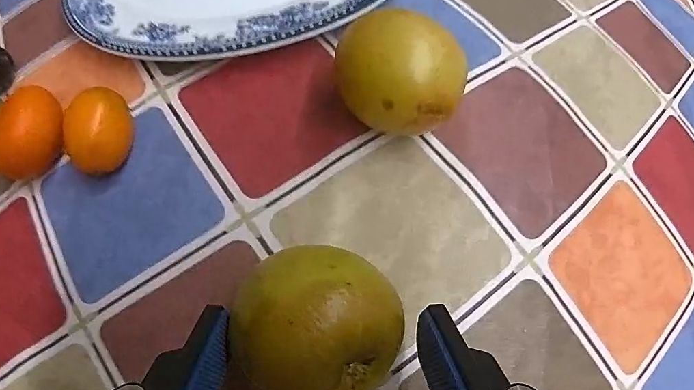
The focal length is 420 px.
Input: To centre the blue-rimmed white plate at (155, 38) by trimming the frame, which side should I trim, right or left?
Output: right
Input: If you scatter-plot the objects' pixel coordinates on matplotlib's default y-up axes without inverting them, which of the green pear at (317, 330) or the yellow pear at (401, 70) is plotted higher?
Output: the green pear
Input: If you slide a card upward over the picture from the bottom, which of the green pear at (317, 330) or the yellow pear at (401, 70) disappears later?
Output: the yellow pear
